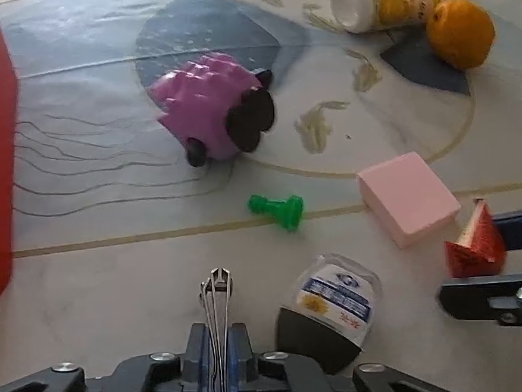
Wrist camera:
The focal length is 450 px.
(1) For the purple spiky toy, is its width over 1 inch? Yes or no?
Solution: Yes.
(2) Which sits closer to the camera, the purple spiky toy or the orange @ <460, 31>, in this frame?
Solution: The purple spiky toy.
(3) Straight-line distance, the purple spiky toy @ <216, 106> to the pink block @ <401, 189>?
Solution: 3.9 inches.
